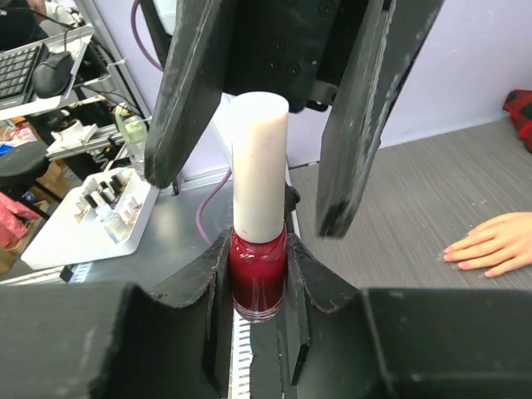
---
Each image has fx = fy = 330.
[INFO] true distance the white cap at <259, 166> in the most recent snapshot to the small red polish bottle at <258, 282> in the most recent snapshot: 4 cm
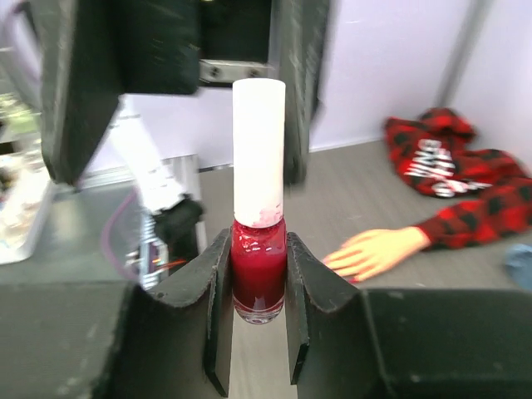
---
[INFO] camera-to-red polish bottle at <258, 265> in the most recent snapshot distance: 11 cm
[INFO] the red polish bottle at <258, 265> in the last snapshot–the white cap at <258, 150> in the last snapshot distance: 4 cm
